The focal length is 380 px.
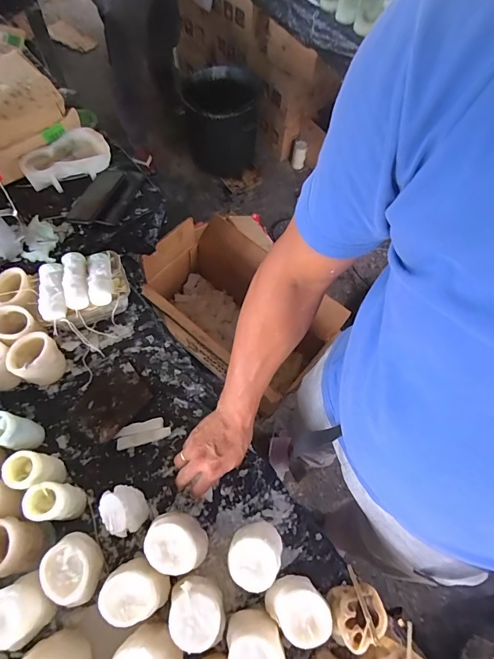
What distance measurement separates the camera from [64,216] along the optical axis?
78.0 cm

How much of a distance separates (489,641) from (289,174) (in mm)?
1798

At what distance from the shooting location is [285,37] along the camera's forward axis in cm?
154.0

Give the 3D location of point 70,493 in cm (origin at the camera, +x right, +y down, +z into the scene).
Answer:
(-25.4, 23.4, 54.1)

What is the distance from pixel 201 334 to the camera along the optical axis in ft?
2.743

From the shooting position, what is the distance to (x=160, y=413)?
665mm

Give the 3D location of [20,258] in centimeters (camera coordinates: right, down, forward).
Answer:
(-44.3, -13.9, 73.6)

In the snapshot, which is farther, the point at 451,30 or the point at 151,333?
the point at 151,333

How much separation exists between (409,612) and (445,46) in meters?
1.346

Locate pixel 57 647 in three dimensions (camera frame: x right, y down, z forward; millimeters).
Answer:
(-238, 398, 475)

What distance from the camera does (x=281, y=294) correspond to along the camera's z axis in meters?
0.451

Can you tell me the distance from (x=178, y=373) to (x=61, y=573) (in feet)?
1.093

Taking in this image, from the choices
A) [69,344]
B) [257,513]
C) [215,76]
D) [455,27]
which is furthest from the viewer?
[215,76]

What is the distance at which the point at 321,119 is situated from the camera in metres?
1.902

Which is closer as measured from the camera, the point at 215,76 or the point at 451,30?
the point at 451,30

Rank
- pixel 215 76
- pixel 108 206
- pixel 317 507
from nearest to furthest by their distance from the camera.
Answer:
pixel 108 206 → pixel 317 507 → pixel 215 76

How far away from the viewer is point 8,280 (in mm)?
660

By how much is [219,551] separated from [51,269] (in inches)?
21.41

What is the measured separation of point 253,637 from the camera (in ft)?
1.527

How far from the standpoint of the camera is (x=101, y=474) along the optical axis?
623 millimetres

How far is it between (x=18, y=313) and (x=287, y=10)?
4.624 feet

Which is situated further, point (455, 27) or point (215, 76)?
point (215, 76)

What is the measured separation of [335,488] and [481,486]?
3.541 ft
